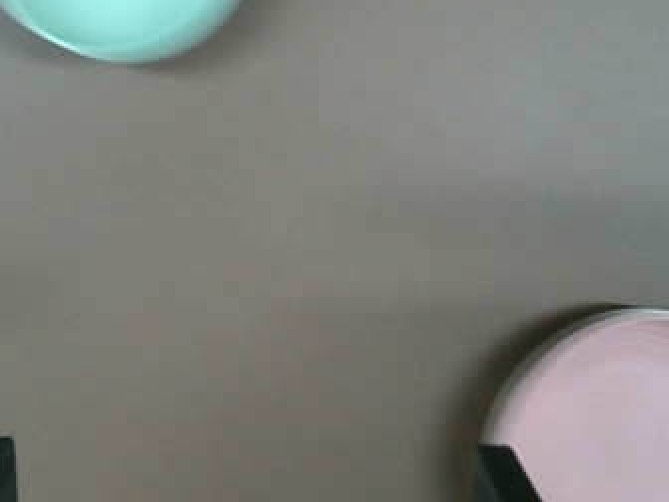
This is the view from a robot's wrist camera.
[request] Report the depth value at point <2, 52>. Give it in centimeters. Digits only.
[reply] 42.1
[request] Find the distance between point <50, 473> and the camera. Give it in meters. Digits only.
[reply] 0.467
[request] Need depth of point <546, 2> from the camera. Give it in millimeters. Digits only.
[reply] 471
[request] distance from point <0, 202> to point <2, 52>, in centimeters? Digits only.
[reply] 8.5
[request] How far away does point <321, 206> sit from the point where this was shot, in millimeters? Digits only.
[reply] 468
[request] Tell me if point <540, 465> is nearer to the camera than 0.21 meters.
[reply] No
